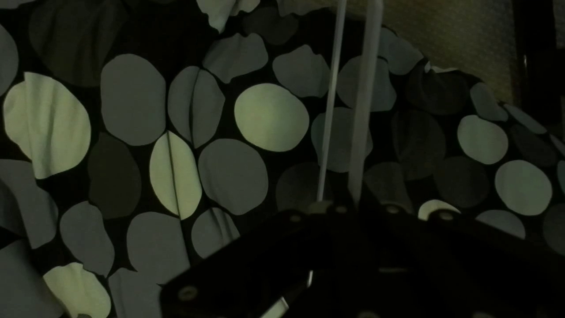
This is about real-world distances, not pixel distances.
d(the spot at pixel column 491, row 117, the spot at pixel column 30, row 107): 51.2 centimeters
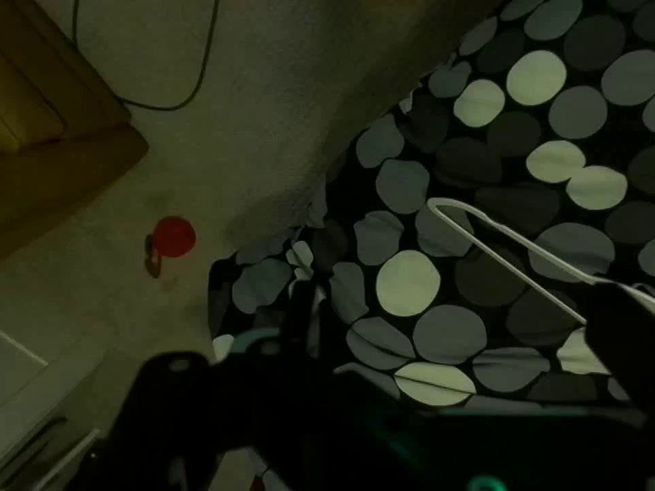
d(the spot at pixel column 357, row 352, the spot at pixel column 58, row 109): 89.4 centimeters
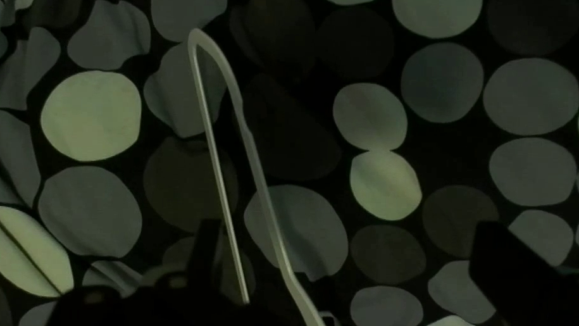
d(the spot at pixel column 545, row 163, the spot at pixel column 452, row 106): 7.3 centimeters
